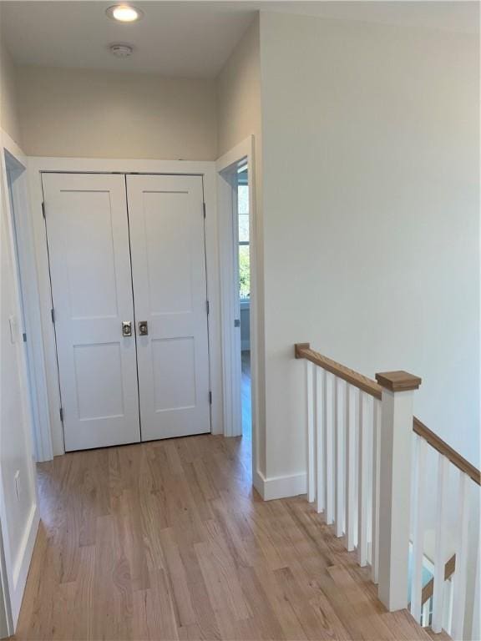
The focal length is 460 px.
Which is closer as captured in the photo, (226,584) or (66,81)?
(226,584)

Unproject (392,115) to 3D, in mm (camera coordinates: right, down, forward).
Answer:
(856, -1158, 2598)

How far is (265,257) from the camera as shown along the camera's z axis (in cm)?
248

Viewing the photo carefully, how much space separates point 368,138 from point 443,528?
200cm

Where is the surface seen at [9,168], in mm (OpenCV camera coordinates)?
(-1433, -946, 2854)

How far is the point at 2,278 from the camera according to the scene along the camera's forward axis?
2.09 m

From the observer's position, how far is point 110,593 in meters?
2.00

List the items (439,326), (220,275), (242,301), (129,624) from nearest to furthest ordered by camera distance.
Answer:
(129,624) < (439,326) < (220,275) < (242,301)

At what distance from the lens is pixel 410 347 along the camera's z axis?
282 cm

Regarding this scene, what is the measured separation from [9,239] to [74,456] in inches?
68.0

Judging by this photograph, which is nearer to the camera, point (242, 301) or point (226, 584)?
point (226, 584)

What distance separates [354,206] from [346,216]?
0.08 m

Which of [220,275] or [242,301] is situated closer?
[220,275]

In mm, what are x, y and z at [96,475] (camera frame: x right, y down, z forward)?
(-951, 1022, 3035)

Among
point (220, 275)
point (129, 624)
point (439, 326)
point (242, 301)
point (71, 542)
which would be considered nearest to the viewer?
point (129, 624)

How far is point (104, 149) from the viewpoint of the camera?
3154 millimetres

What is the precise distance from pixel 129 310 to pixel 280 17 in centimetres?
204

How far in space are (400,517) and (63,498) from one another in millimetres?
1964

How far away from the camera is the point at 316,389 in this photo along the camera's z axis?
99.0 inches

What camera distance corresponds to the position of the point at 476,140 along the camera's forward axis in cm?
279

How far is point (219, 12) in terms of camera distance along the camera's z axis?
2.30 metres

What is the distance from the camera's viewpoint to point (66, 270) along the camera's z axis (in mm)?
3189

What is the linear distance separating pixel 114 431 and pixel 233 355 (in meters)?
1.05
